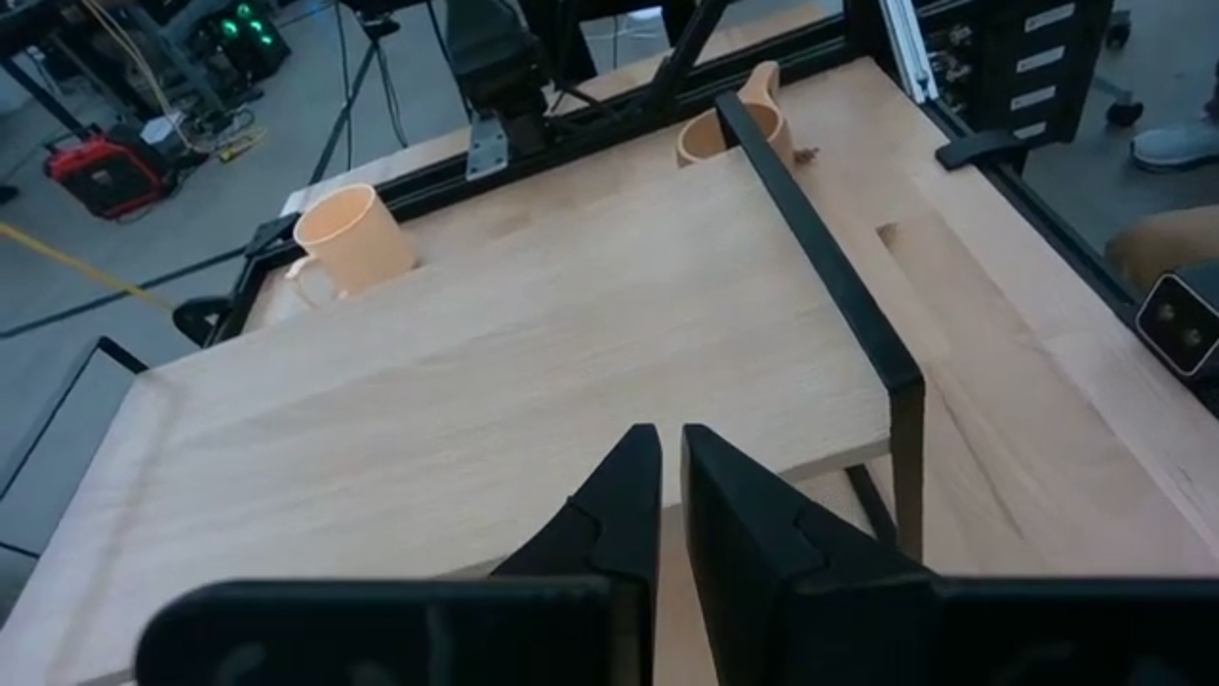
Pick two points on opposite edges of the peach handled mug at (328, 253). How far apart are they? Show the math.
Real size ≈ 10.9 cm
Endpoints: (287, 274), (392, 221)
Size in the image = √((392 - 287)² + (274 - 221)²) = 118 px
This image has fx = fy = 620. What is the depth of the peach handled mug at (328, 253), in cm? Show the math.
Depth = focal length · real size / size in the image = 620 · 10.9 / 118 = 57.3 cm
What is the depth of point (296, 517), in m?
0.27
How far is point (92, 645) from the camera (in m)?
0.26
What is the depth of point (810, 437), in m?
0.22
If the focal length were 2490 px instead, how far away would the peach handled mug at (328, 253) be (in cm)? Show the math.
Depth = focal length · real size / size in the image = 2490 · 10.9 / 118 = 230.0 cm
